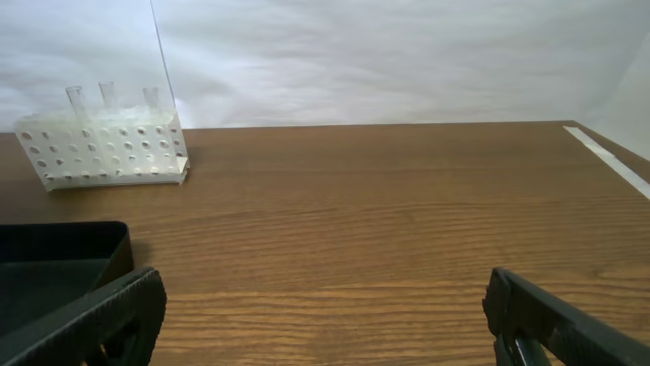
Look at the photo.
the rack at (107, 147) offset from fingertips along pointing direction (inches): 11.5
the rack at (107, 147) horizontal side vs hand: left
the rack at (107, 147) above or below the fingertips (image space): above
